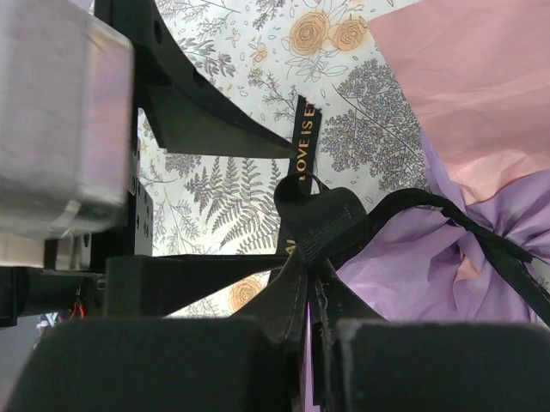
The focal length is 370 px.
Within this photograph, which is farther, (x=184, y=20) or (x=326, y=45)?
(x=184, y=20)

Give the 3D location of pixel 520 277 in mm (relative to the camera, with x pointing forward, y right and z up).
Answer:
(176, 125, -37)

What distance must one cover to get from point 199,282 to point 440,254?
122 millimetres

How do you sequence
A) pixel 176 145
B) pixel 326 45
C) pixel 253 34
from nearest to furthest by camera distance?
pixel 176 145 → pixel 326 45 → pixel 253 34

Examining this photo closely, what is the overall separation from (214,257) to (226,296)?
19.3cm

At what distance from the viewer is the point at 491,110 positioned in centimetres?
14.0

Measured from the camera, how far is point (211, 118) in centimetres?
17.4

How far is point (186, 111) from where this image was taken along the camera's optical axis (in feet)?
0.547

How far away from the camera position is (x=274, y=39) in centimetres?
34.4

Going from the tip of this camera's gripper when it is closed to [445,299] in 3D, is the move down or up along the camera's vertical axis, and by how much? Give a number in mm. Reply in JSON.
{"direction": "down", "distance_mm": 28}

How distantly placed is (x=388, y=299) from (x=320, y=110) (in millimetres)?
176

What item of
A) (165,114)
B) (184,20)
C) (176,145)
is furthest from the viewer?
(184,20)

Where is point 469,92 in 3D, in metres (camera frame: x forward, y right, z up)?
(0.134, 0.074, 0.043)

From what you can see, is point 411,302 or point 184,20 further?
point 184,20

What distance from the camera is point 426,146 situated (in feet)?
0.711

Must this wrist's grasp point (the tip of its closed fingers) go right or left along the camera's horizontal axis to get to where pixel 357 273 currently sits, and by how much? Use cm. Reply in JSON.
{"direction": "right", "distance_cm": 3.1}

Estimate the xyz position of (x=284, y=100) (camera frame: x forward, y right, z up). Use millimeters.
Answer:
(329, 9, 93)

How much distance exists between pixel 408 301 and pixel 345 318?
0.120 metres

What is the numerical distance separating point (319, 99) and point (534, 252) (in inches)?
7.75

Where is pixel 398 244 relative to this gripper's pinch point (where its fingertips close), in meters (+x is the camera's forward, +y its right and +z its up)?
(0.050, 0.054, -0.001)

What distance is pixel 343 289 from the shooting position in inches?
3.82

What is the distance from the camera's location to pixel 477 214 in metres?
0.192

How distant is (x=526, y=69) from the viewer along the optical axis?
11.8 cm

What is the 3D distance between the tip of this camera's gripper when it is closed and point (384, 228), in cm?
7.8

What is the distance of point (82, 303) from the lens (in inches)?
17.85

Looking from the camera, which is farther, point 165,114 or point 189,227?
point 189,227

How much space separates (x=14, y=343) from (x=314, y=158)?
1.726 ft
